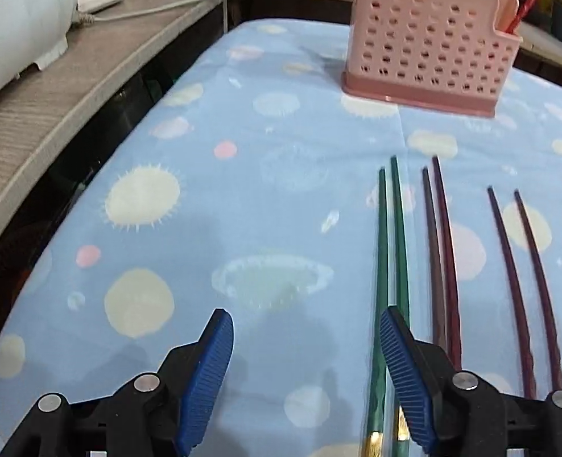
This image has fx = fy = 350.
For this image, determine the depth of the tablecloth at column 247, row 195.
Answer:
25.8 cm
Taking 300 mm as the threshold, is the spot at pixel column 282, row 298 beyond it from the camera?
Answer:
nope
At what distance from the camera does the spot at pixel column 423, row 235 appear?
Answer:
23.6 cm
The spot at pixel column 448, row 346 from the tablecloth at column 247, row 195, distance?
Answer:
17.3 cm
